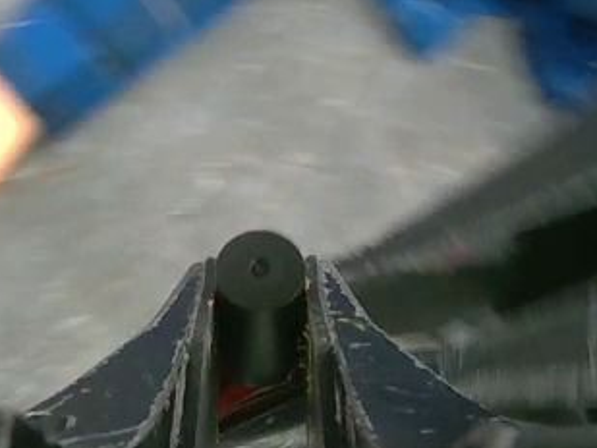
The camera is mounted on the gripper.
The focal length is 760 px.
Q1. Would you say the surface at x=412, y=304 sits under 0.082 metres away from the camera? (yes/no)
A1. No.

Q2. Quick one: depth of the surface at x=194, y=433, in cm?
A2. It's about 11.0 centimetres away.

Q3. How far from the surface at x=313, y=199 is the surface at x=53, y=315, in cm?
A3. ~18.6 centimetres

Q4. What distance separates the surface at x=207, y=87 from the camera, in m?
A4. The camera is 0.504 metres from the surface at x=207, y=87.

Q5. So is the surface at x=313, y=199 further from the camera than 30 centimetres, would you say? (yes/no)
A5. Yes.

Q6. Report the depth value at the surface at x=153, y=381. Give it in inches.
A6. Around 3.6 inches.

